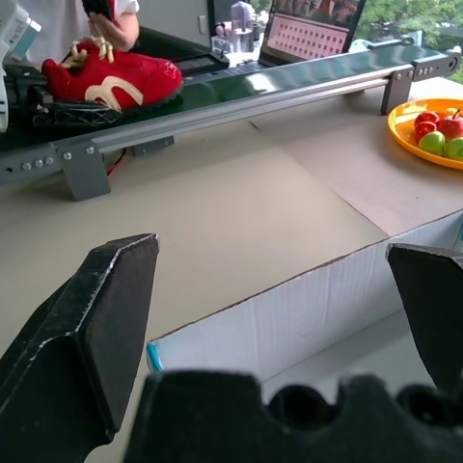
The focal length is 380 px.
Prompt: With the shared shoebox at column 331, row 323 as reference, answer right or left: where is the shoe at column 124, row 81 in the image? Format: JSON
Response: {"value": "left"}

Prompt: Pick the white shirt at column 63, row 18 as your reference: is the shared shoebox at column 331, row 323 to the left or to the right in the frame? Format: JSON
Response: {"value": "right"}

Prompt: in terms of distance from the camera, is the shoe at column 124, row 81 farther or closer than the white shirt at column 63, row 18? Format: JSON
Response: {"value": "closer"}

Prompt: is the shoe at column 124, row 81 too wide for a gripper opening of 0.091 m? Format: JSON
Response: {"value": false}

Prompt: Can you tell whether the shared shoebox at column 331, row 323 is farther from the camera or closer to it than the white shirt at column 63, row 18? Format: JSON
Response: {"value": "closer"}

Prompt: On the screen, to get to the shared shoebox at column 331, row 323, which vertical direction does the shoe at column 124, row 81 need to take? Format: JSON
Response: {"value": "down"}

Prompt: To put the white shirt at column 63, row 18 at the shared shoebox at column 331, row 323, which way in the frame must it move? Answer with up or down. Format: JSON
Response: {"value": "down"}

